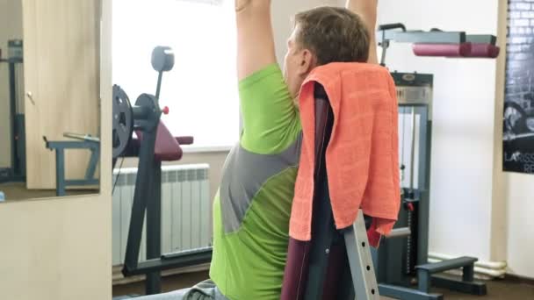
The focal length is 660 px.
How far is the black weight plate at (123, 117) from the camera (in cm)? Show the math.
Edge pixels: (118, 85), (118, 157)
Physical size ≈ 33.7 cm
Size in pixels = 157 - 85 = 72 px
Depth = focal length · physical size / size in pixels = 660 · 33.7 / 72 = 308.9 cm
